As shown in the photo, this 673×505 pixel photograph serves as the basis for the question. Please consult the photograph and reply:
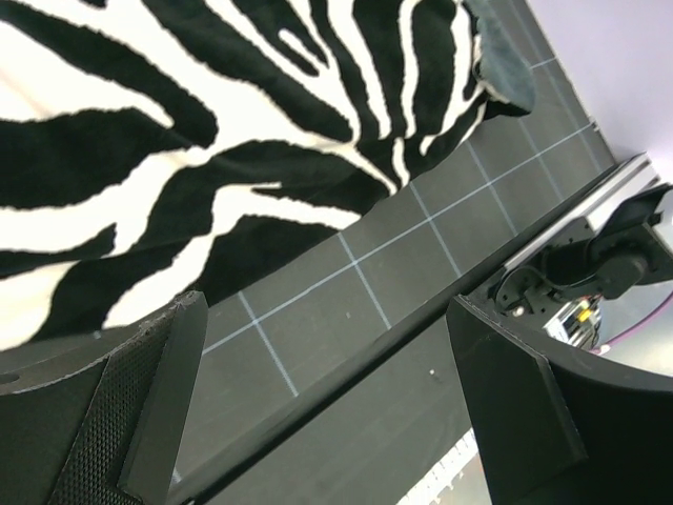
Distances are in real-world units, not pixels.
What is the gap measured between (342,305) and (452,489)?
201 mm

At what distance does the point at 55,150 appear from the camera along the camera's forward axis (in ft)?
0.73

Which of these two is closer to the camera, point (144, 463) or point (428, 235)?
point (144, 463)

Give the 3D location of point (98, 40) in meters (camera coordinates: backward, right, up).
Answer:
(-0.236, -0.138, 0.124)

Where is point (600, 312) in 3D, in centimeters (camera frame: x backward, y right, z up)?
(-51.6, 33.2, -7.3)

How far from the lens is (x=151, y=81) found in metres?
0.25

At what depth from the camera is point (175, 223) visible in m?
0.29

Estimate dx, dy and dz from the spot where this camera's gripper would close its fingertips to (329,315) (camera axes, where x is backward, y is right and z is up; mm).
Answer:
(-219, -4, -35)

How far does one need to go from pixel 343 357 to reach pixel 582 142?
1.547 ft

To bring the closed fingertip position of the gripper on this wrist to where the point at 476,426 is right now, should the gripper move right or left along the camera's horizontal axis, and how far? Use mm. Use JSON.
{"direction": "right", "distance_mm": 44}

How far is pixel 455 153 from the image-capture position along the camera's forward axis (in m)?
0.47

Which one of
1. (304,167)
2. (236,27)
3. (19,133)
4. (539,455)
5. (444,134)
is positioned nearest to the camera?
(539,455)

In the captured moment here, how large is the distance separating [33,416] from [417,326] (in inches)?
14.50

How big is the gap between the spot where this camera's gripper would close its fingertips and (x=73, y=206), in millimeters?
177

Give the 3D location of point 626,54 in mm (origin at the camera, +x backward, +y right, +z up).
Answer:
(-586, 415, 288)

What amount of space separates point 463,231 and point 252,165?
0.25 meters

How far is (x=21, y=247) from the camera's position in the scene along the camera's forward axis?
0.750 ft

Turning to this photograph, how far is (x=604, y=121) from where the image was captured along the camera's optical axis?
647mm

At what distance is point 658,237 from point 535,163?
0.21 meters

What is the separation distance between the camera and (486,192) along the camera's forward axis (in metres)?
0.48

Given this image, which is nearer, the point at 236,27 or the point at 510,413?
the point at 510,413

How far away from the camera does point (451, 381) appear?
0.40 meters

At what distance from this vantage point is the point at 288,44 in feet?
0.98

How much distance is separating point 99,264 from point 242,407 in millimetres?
150

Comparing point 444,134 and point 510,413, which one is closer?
point 510,413

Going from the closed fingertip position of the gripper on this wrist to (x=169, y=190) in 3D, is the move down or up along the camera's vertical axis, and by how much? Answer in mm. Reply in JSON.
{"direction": "up", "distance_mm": 61}

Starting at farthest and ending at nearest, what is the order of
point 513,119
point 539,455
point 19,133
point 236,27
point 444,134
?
point 513,119 > point 444,134 > point 236,27 > point 19,133 > point 539,455
